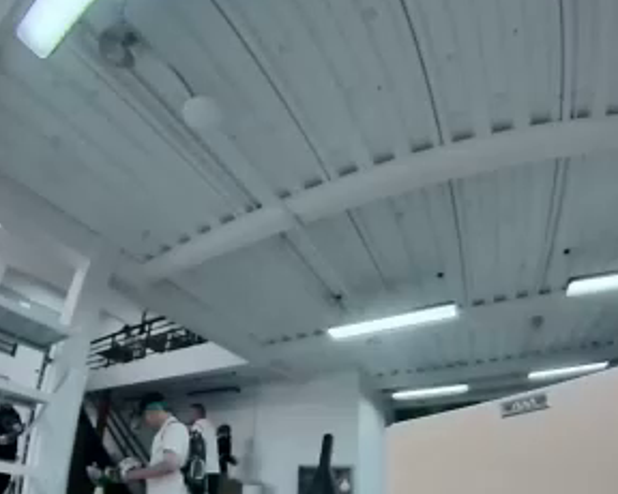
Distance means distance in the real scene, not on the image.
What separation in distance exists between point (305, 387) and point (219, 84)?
171.89 inches

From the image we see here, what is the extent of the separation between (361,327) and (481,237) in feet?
4.25

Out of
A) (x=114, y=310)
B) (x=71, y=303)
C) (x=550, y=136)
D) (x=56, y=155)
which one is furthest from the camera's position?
(x=114, y=310)

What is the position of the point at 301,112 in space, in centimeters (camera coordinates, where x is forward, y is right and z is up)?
(190.1, -4.2, 75.9)

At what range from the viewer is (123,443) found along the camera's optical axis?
488.6 cm

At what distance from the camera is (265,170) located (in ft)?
7.26

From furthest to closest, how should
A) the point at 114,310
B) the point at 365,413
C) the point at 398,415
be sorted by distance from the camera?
the point at 114,310
the point at 398,415
the point at 365,413

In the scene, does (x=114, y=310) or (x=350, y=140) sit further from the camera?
(x=114, y=310)

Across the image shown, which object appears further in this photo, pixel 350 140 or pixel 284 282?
pixel 284 282

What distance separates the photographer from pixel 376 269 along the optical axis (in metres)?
2.96

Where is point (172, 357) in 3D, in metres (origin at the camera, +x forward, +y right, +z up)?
(4.953, -2.295, -1.719)

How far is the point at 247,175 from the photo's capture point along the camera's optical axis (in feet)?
7.34

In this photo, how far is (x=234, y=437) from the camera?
184.35 inches

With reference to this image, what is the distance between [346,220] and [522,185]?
1274 millimetres

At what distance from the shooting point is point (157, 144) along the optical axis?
204.6cm

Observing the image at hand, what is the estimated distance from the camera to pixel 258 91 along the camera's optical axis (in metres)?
1.81

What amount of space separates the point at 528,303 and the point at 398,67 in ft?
9.32

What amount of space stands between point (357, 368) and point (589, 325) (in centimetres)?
341.3

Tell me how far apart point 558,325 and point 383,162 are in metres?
3.36

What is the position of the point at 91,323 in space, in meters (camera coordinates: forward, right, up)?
(2.268, -1.728, -0.493)

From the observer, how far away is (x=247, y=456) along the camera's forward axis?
4396 millimetres

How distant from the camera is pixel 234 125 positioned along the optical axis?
196.5 cm

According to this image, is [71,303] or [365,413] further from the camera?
[365,413]
